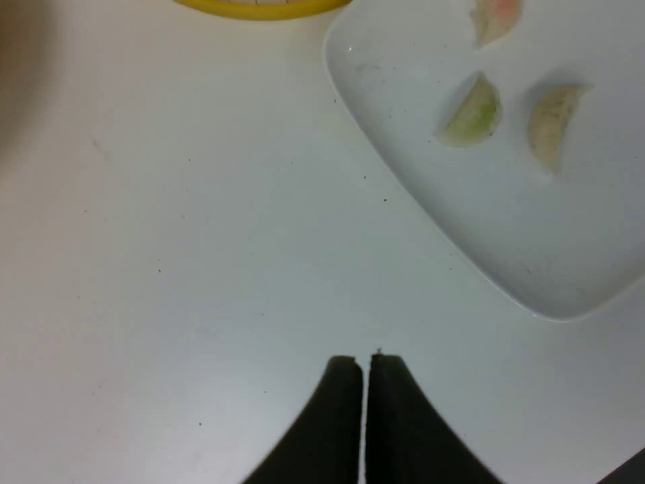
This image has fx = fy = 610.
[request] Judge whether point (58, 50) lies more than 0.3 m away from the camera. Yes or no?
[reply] Yes.
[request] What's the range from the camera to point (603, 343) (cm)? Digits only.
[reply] 34.9
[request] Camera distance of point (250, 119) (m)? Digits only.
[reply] 0.379
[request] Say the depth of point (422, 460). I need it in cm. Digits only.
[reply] 7.7
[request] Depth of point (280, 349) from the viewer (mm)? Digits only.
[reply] 359
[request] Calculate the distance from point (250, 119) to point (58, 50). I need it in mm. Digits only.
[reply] 129
